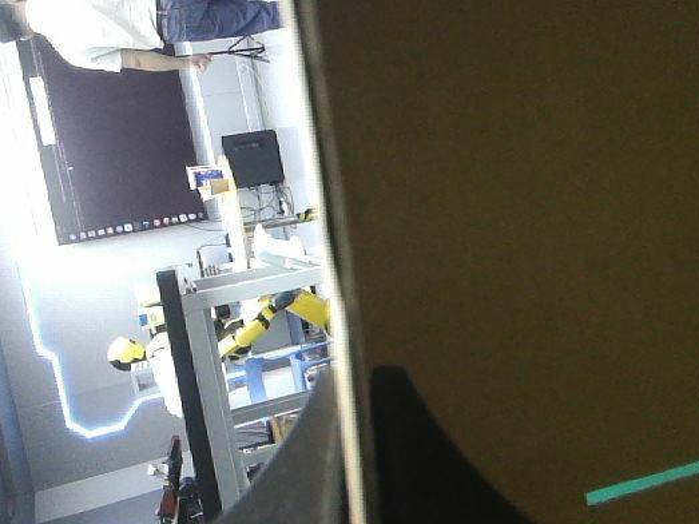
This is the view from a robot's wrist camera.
I wonder if pixel (397, 471) is further away from the camera than pixel (38, 72).
Answer: No
How much distance separates the camera from pixel (6, 280)? Give it in m.
Answer: The camera is 4.46 m from pixel (6, 280).
what is distance of pixel (24, 385) to the camera
Give it in m.
Answer: Maybe 4.57 m.
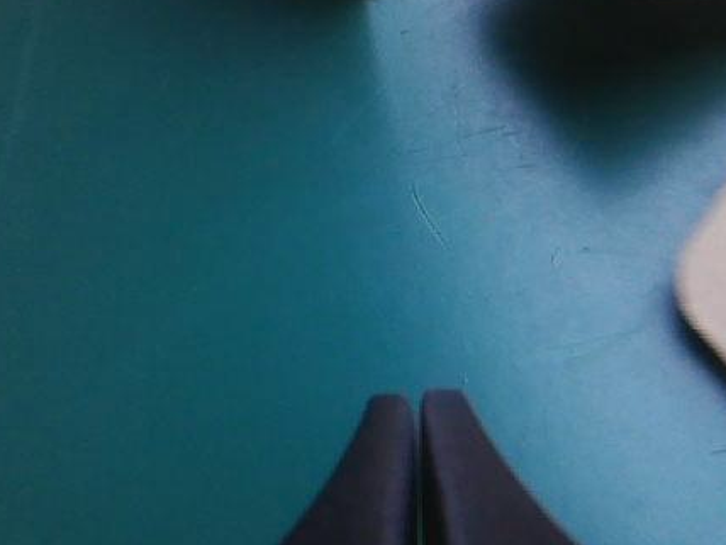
How much distance separates the camera from pixel (134, 457)? Give it in m.
Answer: The camera is 0.22 m from pixel (134, 457).
what is distance of pixel (87, 194) to the camera
Give it in m.
Answer: Maybe 0.25 m.
